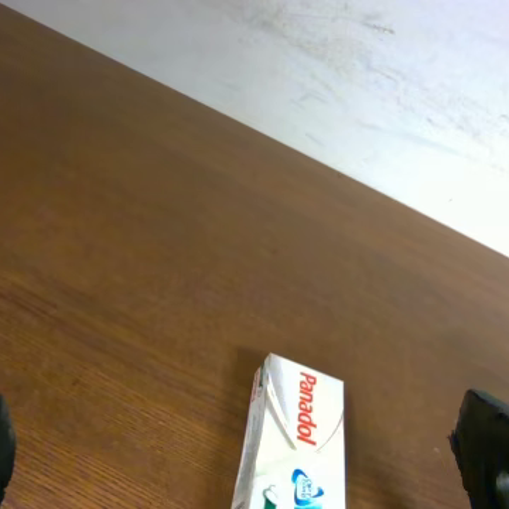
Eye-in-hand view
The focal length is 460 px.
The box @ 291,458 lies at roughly 0.232 m from the camera.
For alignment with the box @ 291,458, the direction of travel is right.
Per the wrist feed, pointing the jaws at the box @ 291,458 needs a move down.
